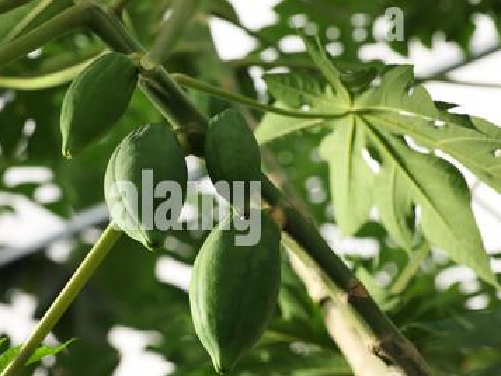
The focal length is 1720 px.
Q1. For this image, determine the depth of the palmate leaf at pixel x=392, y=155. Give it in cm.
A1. Roughly 192.1 centimetres from the viewpoint.

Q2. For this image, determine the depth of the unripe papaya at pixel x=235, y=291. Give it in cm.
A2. Roughly 151.6 centimetres from the viewpoint.

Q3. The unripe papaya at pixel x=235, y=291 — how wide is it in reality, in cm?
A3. The unripe papaya at pixel x=235, y=291: about 7.7 centimetres.

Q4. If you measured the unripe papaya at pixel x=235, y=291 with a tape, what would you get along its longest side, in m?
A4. Approximately 0.147 metres.

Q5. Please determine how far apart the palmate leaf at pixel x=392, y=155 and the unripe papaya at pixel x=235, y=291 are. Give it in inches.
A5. About 18.4 inches apart.

